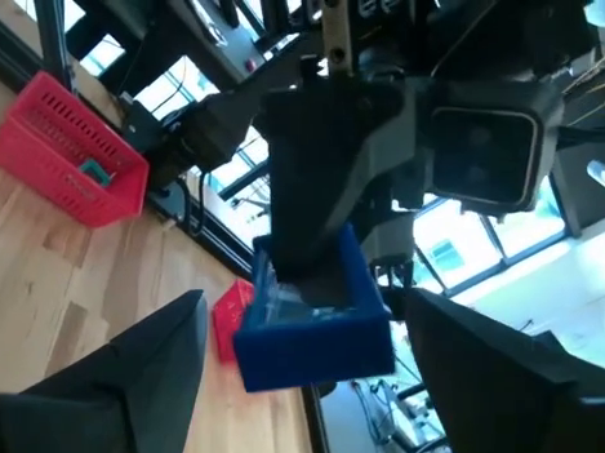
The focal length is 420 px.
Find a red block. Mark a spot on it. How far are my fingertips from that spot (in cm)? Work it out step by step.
Where the fingertips would meet: pixel (316, 303), depth ≈ 10.9 cm
Red block: pixel (228, 310), depth ≈ 55.1 cm
Forward = object depth - fingertip depth = 55.1 - 10.9 = 44.2 cm
Right of the fingertips ≈ -7.2 cm
Down from the fingertips ≈ 8.5 cm
Distance = sqrt(forward^2 + right^2 + down^2) = sqrt(44.2^2 + (-7.2)^2 + 8.5^2) = 45.6 cm
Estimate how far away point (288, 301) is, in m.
0.107
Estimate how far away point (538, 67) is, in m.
0.200
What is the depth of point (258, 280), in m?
0.119
